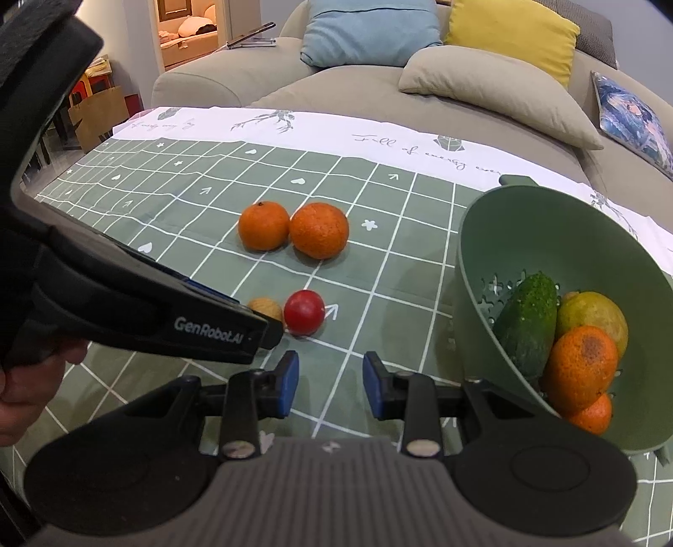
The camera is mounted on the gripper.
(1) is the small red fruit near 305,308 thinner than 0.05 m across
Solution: Yes
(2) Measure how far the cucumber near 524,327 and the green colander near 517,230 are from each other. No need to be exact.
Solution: 0.11 m
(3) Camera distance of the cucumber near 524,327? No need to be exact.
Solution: 0.12 m
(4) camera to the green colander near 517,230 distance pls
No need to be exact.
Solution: 0.21 m
